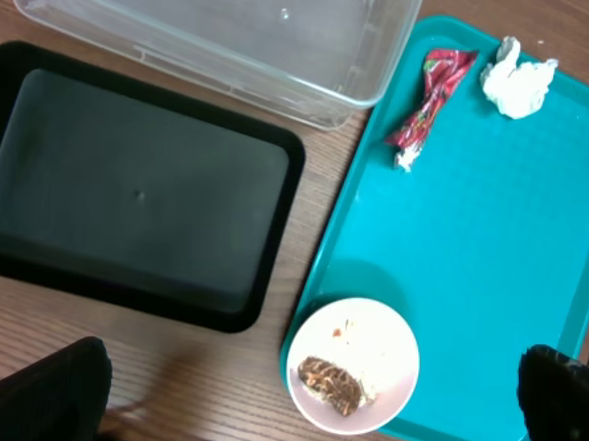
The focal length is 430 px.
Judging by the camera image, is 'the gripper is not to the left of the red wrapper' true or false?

false

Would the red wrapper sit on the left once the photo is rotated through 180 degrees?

yes

